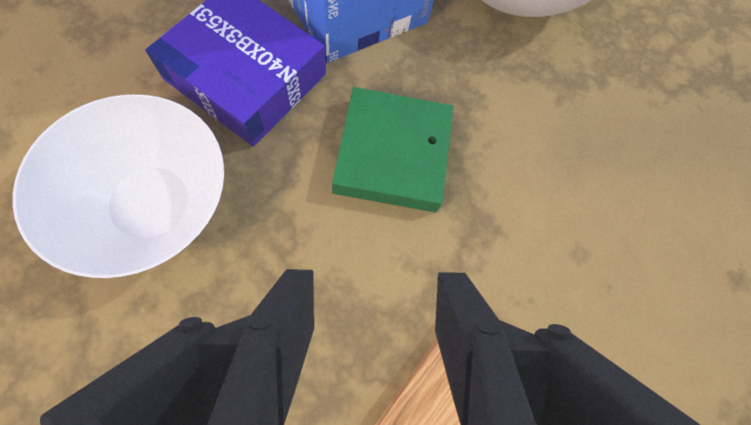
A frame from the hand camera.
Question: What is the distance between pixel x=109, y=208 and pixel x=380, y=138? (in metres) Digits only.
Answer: 0.200

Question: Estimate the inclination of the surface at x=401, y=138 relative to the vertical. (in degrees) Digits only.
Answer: 90

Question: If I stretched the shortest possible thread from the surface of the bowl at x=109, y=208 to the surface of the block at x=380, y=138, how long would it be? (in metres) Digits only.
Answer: 0.074

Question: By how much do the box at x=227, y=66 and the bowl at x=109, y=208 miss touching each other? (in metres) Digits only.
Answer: 0.021

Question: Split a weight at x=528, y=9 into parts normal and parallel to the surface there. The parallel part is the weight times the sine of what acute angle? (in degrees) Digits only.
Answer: 65

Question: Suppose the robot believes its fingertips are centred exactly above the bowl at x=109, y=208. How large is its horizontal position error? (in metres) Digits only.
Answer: 0.174

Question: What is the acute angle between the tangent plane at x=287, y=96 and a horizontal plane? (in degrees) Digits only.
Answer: 90

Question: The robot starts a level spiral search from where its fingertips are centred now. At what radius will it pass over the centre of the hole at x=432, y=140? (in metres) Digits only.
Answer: 0.151

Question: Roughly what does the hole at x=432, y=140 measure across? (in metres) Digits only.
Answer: 0.007

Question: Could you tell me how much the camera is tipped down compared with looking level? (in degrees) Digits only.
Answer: 70

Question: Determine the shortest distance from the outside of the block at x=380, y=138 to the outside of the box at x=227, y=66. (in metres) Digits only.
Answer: 0.033

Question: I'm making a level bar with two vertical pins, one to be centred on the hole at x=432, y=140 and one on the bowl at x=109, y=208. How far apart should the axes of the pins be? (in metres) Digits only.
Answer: 0.211

